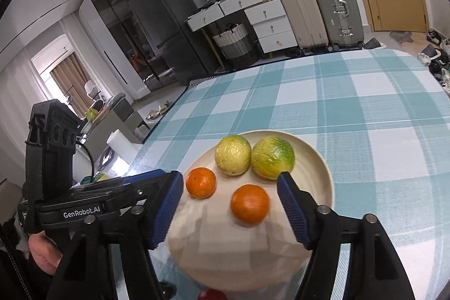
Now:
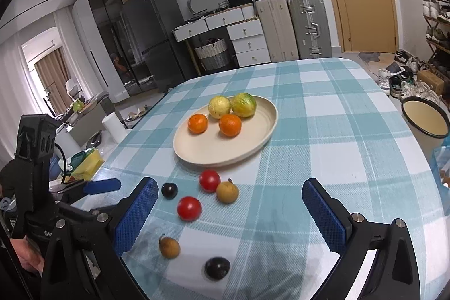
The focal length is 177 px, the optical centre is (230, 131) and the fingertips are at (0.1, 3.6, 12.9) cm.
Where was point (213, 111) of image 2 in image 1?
[221, 167]
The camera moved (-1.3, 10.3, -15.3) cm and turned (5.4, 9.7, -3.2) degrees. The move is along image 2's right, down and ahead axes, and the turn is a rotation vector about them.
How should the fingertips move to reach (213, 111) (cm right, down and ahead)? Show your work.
Match in image 1: (221, 167)
Lens distortion: small
With the camera's turn undone = (221, 167) rotated by (-5.4, -9.7, 3.2) degrees = (187, 184)
Shift in y = 184 - 111 = 73 px
Pixels from centre = 184 - 131 = 53 px
Depth = (focal length * move down - pixels from centre * move ahead) / shift = (177 * 10.3 - 53 * (-15.3)) / 73 = (1823.1 - (-810.9)) / 73 = 2634 / 73 = 36.1 cm
Right of the camera = (x - centre x) * depth / focal length = (213 - 230) * 36.1 / 177 = -3.5 cm
Down from the camera = (y - centre y) * depth / focal length = (111 - 131) * 36.1 / 177 = -4.1 cm
From the fingertips = (right, down, depth) - fingertips = (-3.5, -4.1, 36.1) - (0.1, 3.6, 12.9) = (-3.6, -7.7, 23.2) cm
Between the fingers? no
